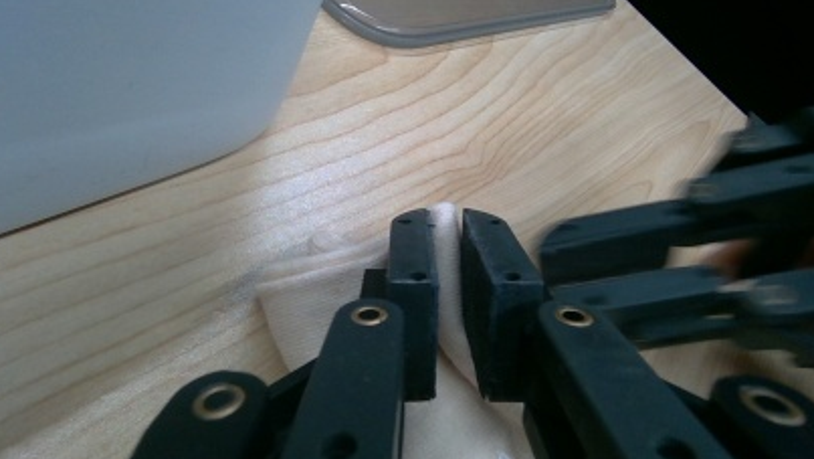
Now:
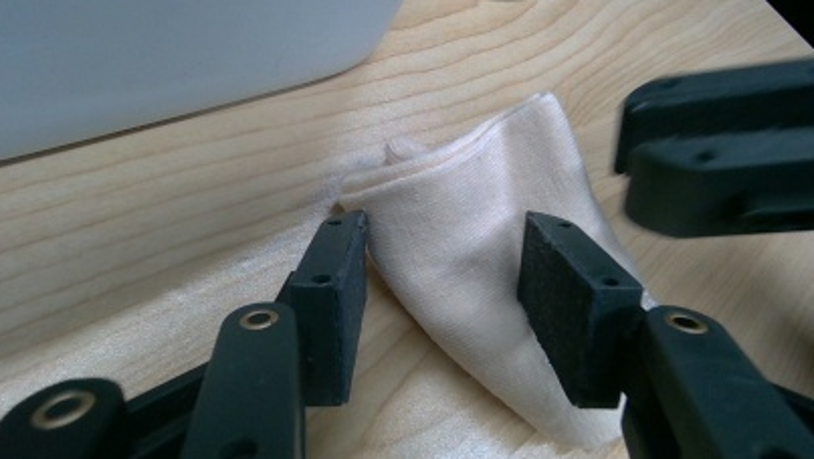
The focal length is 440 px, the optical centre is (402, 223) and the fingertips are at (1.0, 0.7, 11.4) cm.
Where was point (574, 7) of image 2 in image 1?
[487, 56]
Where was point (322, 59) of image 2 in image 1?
[202, 145]
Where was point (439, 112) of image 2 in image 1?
[346, 182]
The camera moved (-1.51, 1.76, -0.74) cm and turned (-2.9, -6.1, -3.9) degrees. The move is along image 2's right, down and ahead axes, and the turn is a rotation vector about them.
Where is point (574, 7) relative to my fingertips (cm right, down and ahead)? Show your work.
Match in image 1: (487, 56)
Lens distortion: small
Corrected for the turn = (487, 56) rotated by (2.9, 6.1, 3.9) degrees = (552, 33)
Shift in y = 33 - 7 = 26 px
Pixels from centre = 33 - 223 = -190 px
Depth = (focal length · move down - pixels from centre · move ahead) / shift = (440 · 1.76 - (-190) · (-0.74)) / 26 = (774.4 - 140.6) / 26 = 633.8 / 26 = 24.4 cm
Right of the camera = (x - centre x) · depth / focal length = (574 - 402) · 24.4 / 440 = 9.5 cm
Down from the camera = (y - centre y) · depth / focal length = (7 - 223) · 24.4 / 440 = -12.0 cm
From the fingertips = (right, down, depth) - fingertips = (9.5, -12.0, 24.4) - (1.0, 0.7, 11.4) = (8.5, -12.7, 13.0) cm
Would closing now pinch that exact spot? no
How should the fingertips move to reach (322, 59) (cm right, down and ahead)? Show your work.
Match in image 1: (202, 145)
Lens distortion: small
Corrected for the turn = (202, 145) rotated by (2.9, 6.1, 3.9) degrees = (261, 114)
Shift in x = 261 - 322 = -61 px
Pixels from centre = 261 - 402 = -141 px
Depth = (focal length · move right - pixels from centre · move ahead) / shift = (440 · (-1.51) - (-141) · (-0.74)) / (-61) = (-664.4 - 104.34) / (-61) = -768.74 / (-61) = 12.6 cm
Right of the camera = (x - centre x) · depth / focal length = (322 - 402) · 12.6 / 440 = -2.3 cm
Down from the camera = (y - centre y) · depth / focal length = (59 - 223) · 12.6 / 440 = -4.7 cm
From the fingertips = (right, down, depth) - fingertips = (-2.3, -4.7, 12.6) - (1.0, 0.7, 11.4) = (-3.3, -5.4, 1.2) cm
Would closing now pinch that exact spot? no
